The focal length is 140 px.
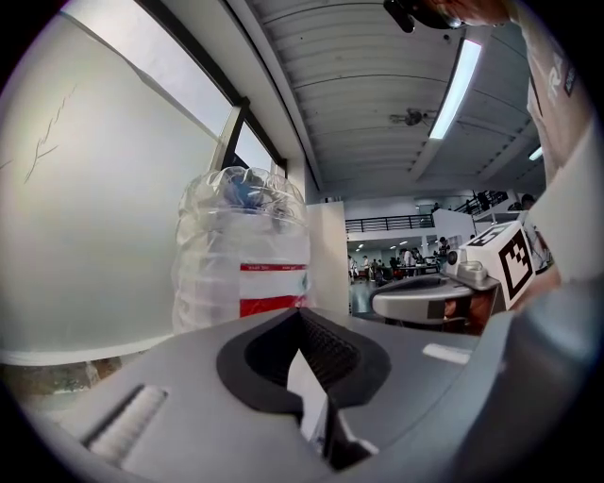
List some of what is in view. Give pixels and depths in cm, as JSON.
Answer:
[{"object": "jug", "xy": [243, 264], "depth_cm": 16.2}]

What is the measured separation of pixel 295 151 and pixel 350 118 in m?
0.825

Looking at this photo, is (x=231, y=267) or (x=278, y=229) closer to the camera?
(x=231, y=267)

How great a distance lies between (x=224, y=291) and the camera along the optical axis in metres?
0.150

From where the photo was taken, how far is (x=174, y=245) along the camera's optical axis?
54.9cm

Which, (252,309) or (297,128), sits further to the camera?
(297,128)

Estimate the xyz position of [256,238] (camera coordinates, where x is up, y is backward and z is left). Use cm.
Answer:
(0.3, -17.5, 5.5)

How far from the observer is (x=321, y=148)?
1.967 metres

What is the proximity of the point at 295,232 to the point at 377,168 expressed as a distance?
2.889 metres

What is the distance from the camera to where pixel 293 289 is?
19.9 cm

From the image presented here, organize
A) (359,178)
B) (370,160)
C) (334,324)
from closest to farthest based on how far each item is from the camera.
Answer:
1. (334,324)
2. (370,160)
3. (359,178)

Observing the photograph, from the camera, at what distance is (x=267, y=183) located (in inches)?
8.03

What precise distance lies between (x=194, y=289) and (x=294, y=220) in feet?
0.567

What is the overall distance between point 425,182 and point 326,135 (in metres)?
2.285

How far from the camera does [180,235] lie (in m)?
0.176

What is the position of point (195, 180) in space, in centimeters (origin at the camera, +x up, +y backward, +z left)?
(9.6, -18.8, 16.6)

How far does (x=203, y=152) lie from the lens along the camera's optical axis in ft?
2.252

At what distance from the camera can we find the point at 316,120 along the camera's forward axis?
4.834 ft
